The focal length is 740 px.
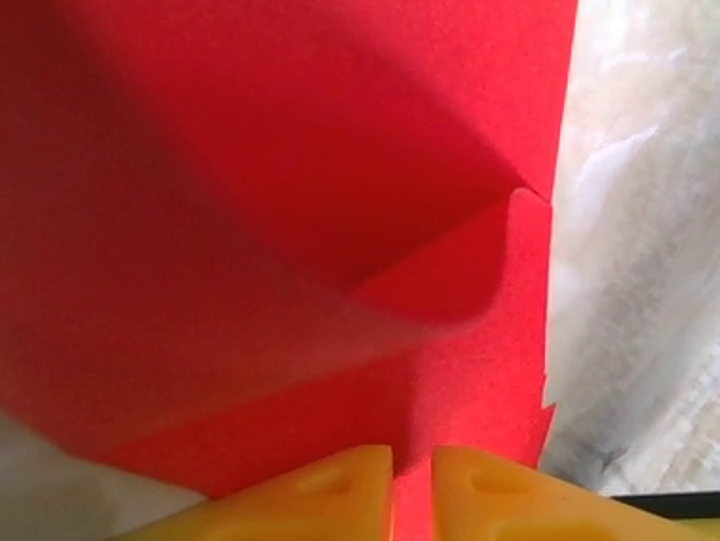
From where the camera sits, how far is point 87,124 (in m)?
0.05

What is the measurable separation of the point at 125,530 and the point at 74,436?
14 millimetres

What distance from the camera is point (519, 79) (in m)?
0.08

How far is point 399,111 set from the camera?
7.0 centimetres

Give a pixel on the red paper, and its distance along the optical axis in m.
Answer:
[192,34], 0.054 m

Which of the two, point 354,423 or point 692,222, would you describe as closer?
point 354,423

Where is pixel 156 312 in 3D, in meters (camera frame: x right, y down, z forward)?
(-0.017, 0.003, 0.063)

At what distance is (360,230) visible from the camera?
0.246 ft

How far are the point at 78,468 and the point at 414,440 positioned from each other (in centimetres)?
4.6

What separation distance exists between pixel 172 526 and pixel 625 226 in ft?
0.28

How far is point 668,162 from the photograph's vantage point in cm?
12.3

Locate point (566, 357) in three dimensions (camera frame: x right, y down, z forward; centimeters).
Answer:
(3.7, 1.5, 13.1)

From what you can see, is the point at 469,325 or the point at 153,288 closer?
the point at 153,288

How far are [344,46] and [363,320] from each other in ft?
0.10

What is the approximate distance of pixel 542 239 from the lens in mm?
100

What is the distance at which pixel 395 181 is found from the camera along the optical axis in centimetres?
7.5

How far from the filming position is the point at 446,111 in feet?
0.24

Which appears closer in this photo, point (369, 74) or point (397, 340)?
point (369, 74)
